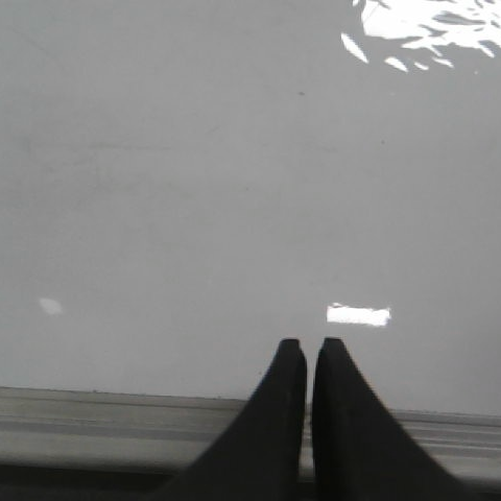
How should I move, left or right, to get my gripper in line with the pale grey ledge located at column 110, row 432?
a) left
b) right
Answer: a
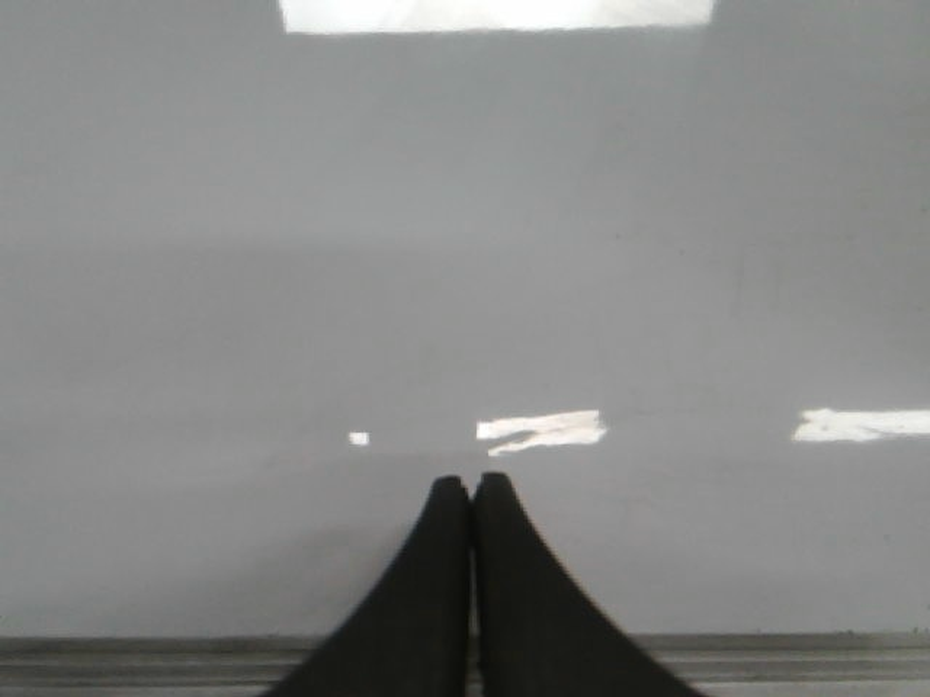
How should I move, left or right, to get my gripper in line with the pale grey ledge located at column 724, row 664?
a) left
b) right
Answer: b
